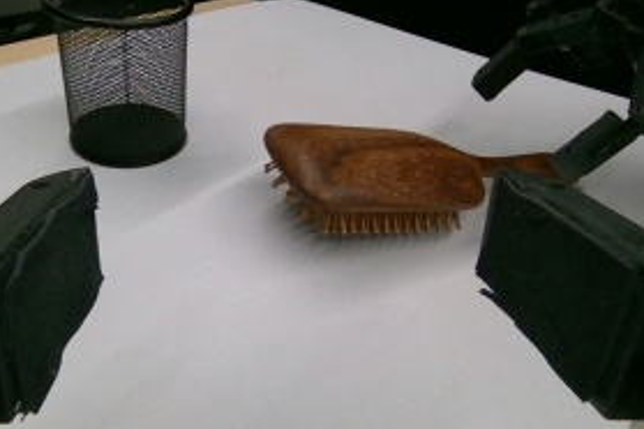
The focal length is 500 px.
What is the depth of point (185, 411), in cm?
20.3
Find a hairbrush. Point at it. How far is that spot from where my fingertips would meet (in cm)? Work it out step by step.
Where the fingertips would meet: pixel (303, 205), depth ≈ 11.2 cm
Hairbrush: pixel (375, 167), depth ≈ 28.4 cm
Ahead = object depth - fingertip depth = 28.4 - 11.2 = 17.2 cm
Right of the fingertips ≈ 5.6 cm
Down from the fingertips ≈ -1.8 cm
Straight-line distance = √(ahead² + right² + down²) = √(17.2² + 5.6² + (-1.8)²) = 18.2 cm
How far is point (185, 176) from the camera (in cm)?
33.6
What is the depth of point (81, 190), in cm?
9.1
